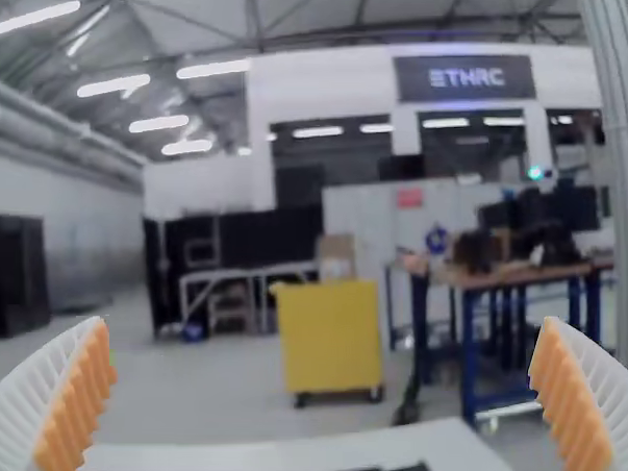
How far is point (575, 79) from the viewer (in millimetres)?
5734

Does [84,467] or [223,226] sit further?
[223,226]

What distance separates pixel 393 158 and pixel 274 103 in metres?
1.474

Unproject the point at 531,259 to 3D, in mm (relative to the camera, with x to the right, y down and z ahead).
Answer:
(1254, 138, 3105)

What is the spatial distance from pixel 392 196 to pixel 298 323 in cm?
248.3

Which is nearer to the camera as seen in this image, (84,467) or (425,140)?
(84,467)

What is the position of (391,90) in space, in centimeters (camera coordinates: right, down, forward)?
(84.6, -160.4, 611.5)

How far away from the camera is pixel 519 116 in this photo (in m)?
5.845

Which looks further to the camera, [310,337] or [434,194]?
[434,194]

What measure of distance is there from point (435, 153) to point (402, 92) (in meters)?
0.767

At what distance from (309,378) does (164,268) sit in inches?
138.55

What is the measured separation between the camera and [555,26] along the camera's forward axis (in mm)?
6087

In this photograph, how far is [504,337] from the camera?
3865mm

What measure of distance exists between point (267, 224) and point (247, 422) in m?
3.208

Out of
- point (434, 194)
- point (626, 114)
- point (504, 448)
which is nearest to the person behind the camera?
point (626, 114)

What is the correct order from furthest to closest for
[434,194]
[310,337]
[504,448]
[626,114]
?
[434,194] → [310,337] → [504,448] → [626,114]

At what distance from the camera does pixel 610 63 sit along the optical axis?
895 millimetres

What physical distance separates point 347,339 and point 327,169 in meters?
2.876

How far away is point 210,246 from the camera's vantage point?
6.630 m

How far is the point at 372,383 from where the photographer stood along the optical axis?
3700 mm

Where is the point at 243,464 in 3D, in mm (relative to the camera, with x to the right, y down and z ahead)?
(-137, 439, 1021)

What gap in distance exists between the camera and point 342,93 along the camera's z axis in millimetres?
6218

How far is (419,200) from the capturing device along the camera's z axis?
5794mm
